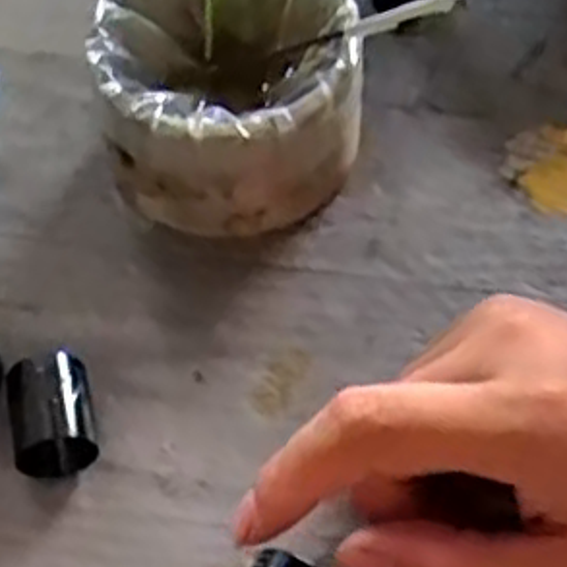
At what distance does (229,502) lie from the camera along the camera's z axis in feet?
1.03

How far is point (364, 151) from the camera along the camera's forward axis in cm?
38.2

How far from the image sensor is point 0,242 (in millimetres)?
366

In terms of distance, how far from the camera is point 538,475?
0.25 meters

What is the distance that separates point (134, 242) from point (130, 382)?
0.05 meters

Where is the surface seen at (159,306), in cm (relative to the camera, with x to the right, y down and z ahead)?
(-3.8, 0.7, 35.1)

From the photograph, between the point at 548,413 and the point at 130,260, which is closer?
the point at 548,413

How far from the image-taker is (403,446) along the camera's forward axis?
24.3 cm

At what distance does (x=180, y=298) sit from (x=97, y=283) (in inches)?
1.08

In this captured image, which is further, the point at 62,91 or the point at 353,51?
the point at 62,91

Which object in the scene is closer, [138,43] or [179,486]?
[179,486]

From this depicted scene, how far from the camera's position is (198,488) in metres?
0.32

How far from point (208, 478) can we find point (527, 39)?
20.1 cm

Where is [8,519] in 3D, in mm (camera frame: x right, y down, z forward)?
(-76, 65, 314)

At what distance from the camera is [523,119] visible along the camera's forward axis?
0.39 meters

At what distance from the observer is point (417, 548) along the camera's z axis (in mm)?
265

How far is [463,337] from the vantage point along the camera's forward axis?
10.72 inches

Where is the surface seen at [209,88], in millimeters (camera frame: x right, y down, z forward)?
(-24, -63, 365)

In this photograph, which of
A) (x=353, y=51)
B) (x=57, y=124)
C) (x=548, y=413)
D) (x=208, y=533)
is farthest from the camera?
(x=57, y=124)

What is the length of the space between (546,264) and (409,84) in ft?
0.29

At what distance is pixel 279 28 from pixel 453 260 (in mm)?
95

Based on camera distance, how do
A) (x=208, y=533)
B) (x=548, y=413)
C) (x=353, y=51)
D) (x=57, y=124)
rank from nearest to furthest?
(x=548, y=413), (x=208, y=533), (x=353, y=51), (x=57, y=124)

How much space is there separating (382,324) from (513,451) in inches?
4.16
